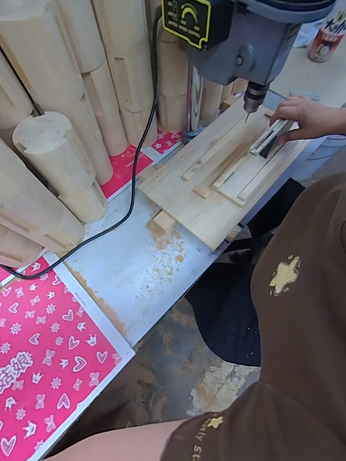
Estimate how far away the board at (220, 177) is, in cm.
47.3
